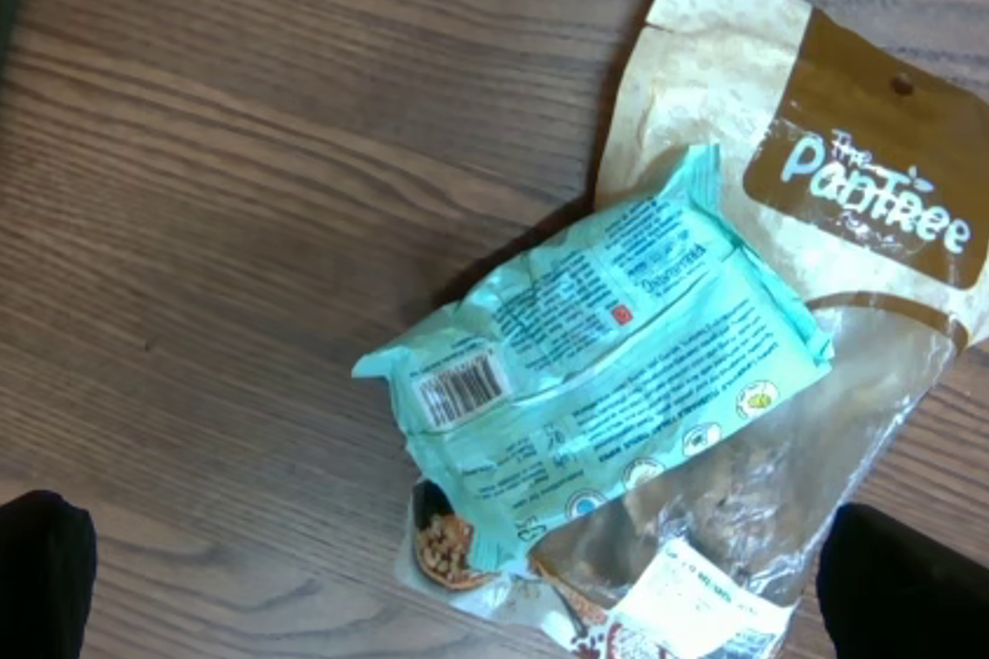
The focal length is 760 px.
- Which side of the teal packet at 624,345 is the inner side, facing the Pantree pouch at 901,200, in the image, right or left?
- Right.
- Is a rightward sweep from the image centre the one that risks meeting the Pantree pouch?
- Yes.
